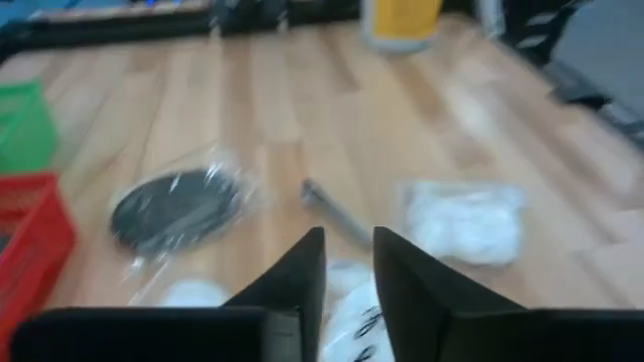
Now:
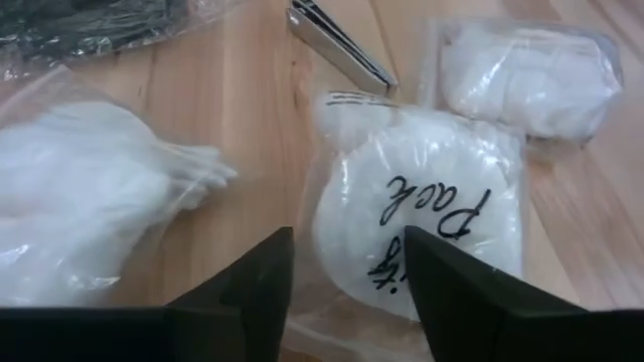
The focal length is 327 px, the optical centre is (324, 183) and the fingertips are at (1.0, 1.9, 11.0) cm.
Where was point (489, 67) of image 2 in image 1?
[438, 221]
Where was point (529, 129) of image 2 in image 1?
[470, 260]
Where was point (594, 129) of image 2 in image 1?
[511, 258]
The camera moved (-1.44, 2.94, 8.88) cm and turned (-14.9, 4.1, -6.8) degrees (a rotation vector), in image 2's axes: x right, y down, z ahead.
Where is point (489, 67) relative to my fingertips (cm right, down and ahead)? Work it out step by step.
Same point in image 1: (438, 221)
Lens distortion: small
Corrected for the turn = (438, 221) rotated by (14.9, -4.1, 6.8) degrees = (412, 147)
Shift in y = 147 − 67 = 80 px
Pixels from centre = 147 − 183 = -36 px
Depth = (focal length × move down − pixels from centre × move ahead) ÷ shift = (327 × 2.94 − (-36) × 8.88) ÷ 80 = (961.38 − (-319.68)) ÷ 80 = 1281.06 ÷ 80 = 16.0 cm
Right of the camera = (x − centre x) × depth ÷ focal length = (489 − 324) × 16.0 ÷ 327 = 8.1 cm
Down from the camera = (y − centre y) × depth ÷ focal length = (67 − 183) × 16.0 ÷ 327 = -5.7 cm
Offset = (right, down, depth) − fingertips = (8.1, -5.7, 16.0) − (1.0, 1.9, 11.0) = (7.1, -7.6, 5.0) cm
Would closing now pinch that exact spot? no
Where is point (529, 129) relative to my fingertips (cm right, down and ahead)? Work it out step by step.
Same point in image 1: (470, 260)
Lens distortion: small
Corrected for the turn = (470, 260) rotated by (14.9, -4.1, 6.8) degrees = (434, 187)
Shift in x = 434 − 529 = -95 px
Pixels from centre = 434 − 324 = 110 px
Depth = (focal length × move right − pixels from centre × move ahead) ÷ shift = (327 × (-1.44) − 110 × 8.88) ÷ (-95) = (-470.88 − 976.8) ÷ (-95) = -1447.68 ÷ (-95) = 15.2 cm
Right of the camera = (x − centre x) × depth ÷ focal length = (529 − 324) × 15.2 ÷ 327 = 9.5 cm
Down from the camera = (y − centre y) × depth ÷ focal length = (129 − 183) × 15.2 ÷ 327 = -2.5 cm
Offset = (right, down, depth) − fingertips = (9.5, -2.5, 15.2) − (1.0, 1.9, 11.0) = (8.5, -4.4, 4.2) cm
Would closing now pinch that exact spot? no
